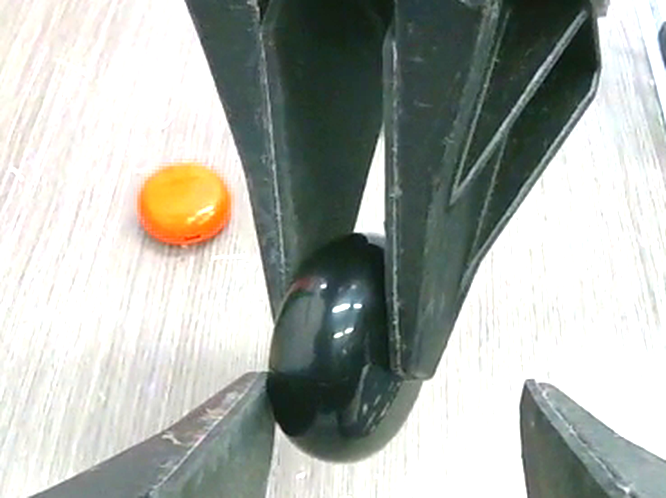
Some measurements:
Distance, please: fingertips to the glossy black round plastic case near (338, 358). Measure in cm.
2 cm

